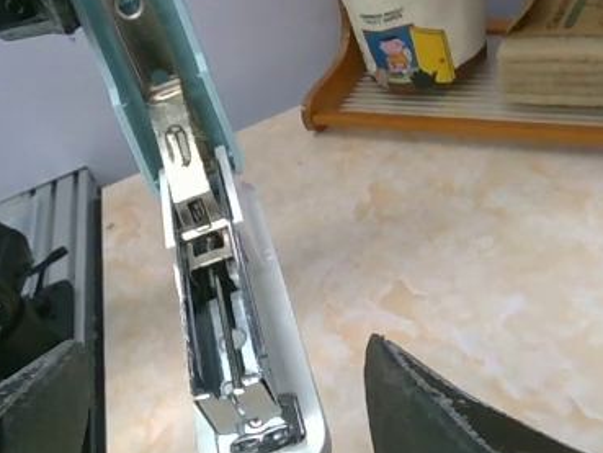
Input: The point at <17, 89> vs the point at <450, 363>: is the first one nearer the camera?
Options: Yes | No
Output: No
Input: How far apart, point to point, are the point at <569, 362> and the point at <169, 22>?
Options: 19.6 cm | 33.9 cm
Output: 33.9 cm
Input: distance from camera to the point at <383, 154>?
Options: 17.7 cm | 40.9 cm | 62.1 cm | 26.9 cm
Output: 62.1 cm
